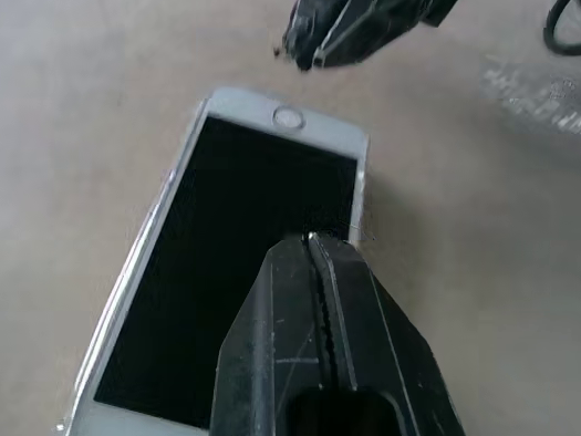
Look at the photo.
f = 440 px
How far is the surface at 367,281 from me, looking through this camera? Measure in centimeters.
Roughly 7.0 centimeters.
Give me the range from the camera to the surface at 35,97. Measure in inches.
Around 5.5 inches.
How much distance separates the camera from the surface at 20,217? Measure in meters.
Roughly 0.116 meters from the viewpoint.
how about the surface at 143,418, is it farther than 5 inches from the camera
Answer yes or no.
No.
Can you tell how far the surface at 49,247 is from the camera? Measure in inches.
Roughly 4.5 inches from the viewpoint.
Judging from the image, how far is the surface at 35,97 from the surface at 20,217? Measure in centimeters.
4.8 centimeters
